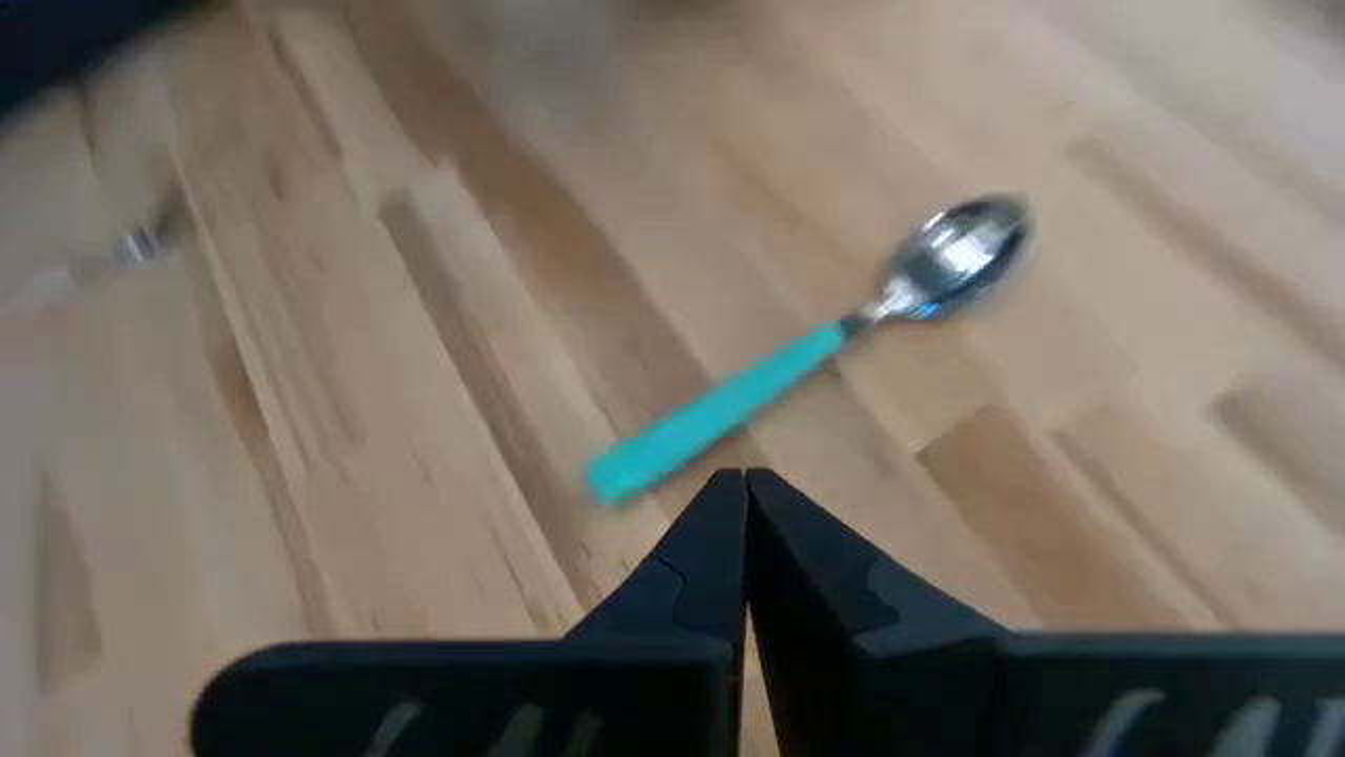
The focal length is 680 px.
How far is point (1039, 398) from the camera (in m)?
0.25
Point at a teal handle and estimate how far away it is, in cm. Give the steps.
Location: (642, 459)
Opposite edges: (591, 489), (846, 341)
Apparent size = sqrt((846 - 591)**2 + (489 - 341)**2) = 295 px
Actual size ~ 11.4 cm
Depth = focal length * actual size / apparent size = 680 * 11.4 / 295 = 26.3 cm
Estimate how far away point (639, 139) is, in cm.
33.0
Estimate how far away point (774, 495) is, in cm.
9.4
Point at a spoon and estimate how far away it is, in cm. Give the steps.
Location: (950, 261)
Opposite edges: (598, 496), (1026, 210)
Apparent size = sqrt((1026 - 598)**2 + (496 - 210)**2) = 515 px
Actual size ~ 20.6 cm
Depth = focal length * actual size / apparent size = 680 * 20.6 / 515 = 27.2 cm
